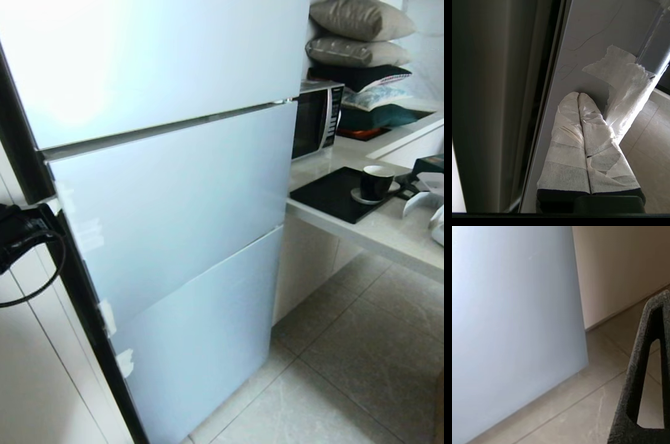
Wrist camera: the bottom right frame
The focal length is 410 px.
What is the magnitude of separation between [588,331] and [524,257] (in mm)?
558

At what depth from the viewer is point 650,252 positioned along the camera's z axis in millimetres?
1301

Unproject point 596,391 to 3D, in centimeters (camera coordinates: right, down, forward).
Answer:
(11.4, 17.5, 128.6)

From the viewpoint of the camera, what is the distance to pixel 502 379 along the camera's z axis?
114.1 centimetres

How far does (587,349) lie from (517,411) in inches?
11.89

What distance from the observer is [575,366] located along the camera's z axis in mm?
1294

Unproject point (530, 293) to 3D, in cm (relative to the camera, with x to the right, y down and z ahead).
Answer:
(-7.0, -10.2, 101.7)

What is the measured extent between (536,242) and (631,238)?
39.6 cm

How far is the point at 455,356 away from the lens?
1004 millimetres

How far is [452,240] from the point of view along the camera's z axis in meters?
0.831

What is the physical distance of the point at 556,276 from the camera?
103.2 cm

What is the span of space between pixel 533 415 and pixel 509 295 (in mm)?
435

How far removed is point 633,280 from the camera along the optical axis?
4.393 ft

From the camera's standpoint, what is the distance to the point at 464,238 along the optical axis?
0.842 meters

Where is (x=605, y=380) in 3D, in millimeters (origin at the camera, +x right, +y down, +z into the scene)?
(144, 145, 1309)

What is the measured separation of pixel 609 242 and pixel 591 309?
237mm

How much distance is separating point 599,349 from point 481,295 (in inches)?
21.92

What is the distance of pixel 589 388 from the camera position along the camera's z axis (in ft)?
4.253
